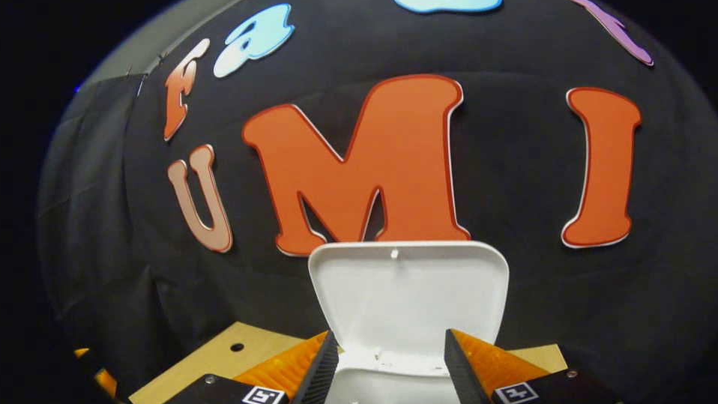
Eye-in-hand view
Operator: Looking at this photo, is point (538,282) farther from the camera than point (573,118)?
1. Yes
2. No
Robot: 1
Operator: Point (342,369) — depth?
1. 212 mm
2. 453 mm
3. 2057 mm
4. 965 mm
Robot: 1
Operator: Point (380,378) is how far from the camera?
1. 371 mm
2. 211 mm
Robot: 2
